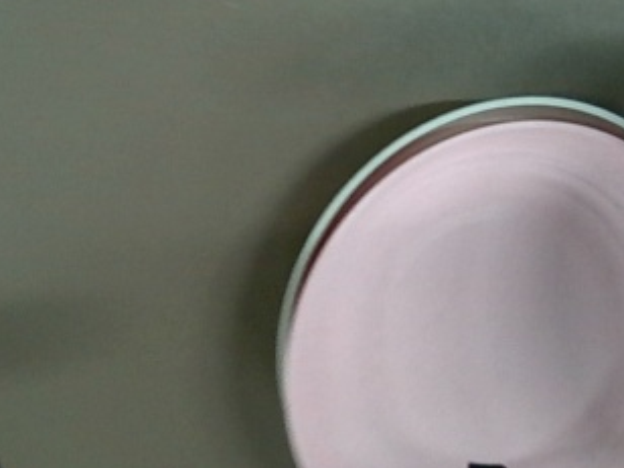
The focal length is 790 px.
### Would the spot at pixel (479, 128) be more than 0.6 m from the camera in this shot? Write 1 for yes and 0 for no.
0

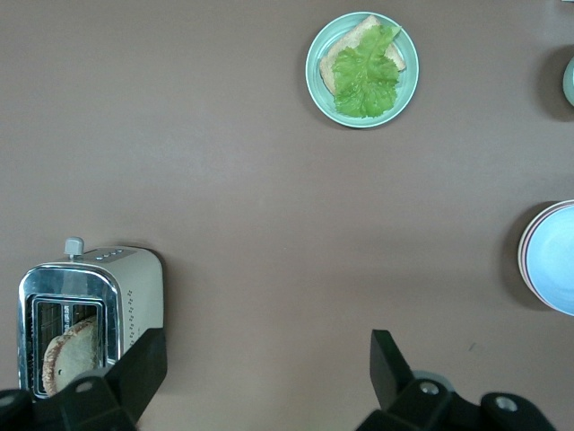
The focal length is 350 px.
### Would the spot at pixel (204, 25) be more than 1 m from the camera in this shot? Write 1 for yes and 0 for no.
0

